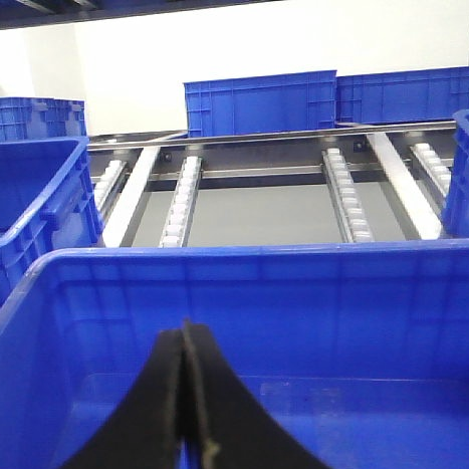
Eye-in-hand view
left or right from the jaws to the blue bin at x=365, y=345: Right.
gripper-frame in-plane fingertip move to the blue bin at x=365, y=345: Right: 18.1 cm, down: 20.0 cm.
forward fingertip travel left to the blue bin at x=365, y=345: 30.6 cm.
